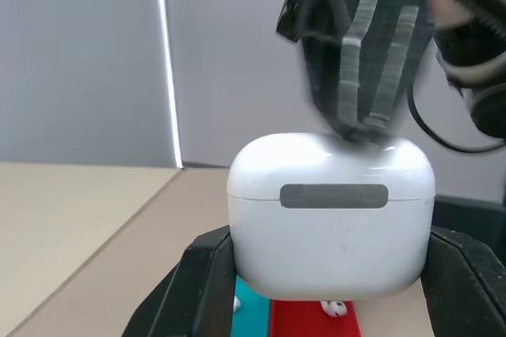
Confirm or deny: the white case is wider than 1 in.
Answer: Yes.
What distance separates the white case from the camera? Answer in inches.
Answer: 3.3
